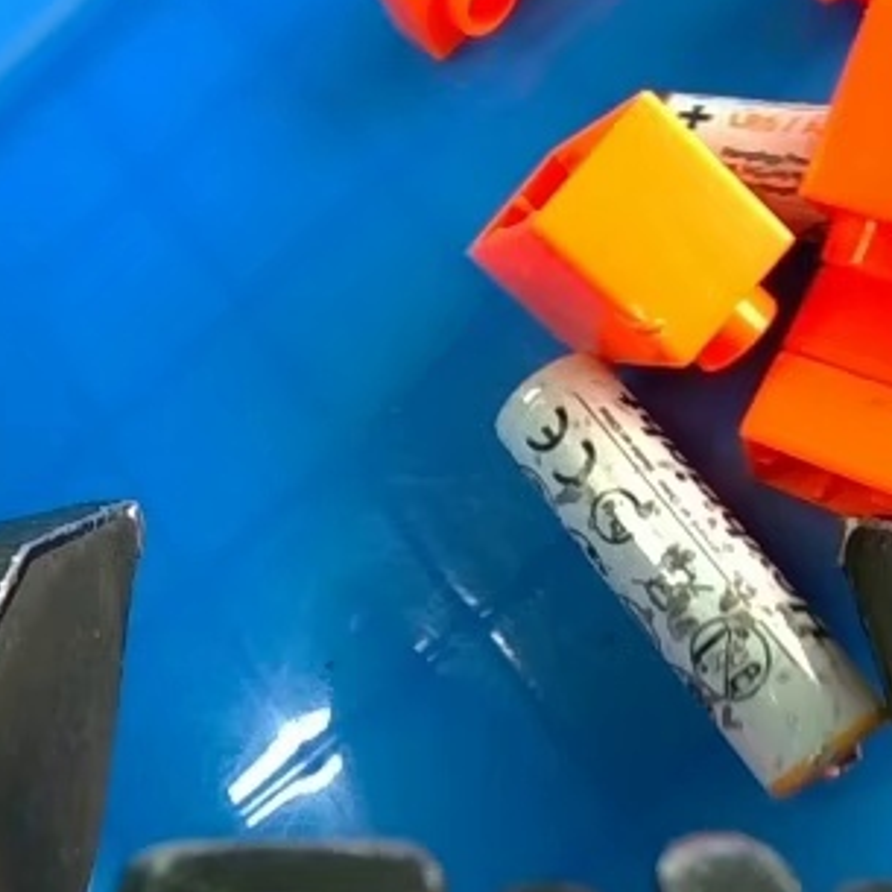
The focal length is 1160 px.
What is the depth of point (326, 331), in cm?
16.2
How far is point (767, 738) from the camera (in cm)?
11.5
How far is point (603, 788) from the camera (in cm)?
13.4
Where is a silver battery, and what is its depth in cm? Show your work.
Pixel: (788, 697)
Edge pixels: (538, 372), (838, 764)
Size in pixels = √((838 − 538)² + (764 − 372)²) = 494 px
Actual size ≈ 5.2 cm
Depth = focal length × actual size / size in pixels = 1160 × 5.2 / 494 = 12.2 cm
